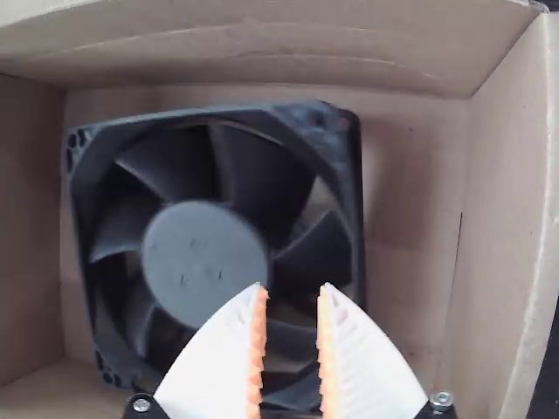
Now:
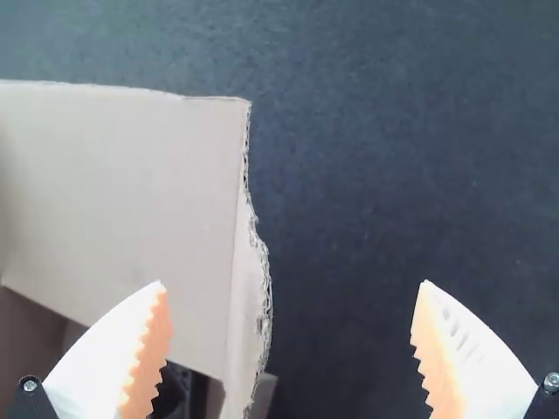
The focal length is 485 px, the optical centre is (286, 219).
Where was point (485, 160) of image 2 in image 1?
out of view
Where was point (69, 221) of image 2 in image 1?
out of view
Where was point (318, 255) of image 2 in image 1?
out of view
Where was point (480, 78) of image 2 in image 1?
out of view
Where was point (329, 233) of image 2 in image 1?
out of view
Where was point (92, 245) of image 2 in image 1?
out of view
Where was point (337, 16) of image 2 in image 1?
out of view
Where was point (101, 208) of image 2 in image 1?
out of view
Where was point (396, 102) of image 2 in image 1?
out of view
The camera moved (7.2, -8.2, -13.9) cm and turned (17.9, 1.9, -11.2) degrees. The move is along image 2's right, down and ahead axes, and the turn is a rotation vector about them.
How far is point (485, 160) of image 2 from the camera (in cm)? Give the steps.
Same point in image 1: out of view, so can't triangulate
Depth by eye ≈ 31.0 cm
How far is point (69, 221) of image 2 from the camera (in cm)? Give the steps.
Same point in image 1: out of view, so can't triangulate
Depth by eye ≈ 21.5 cm
